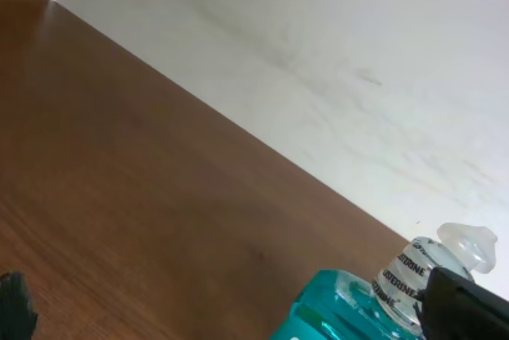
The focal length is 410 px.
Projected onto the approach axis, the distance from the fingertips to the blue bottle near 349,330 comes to 6.2 cm.
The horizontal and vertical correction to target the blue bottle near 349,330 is 5.7 cm to the right and 8.8 cm down.
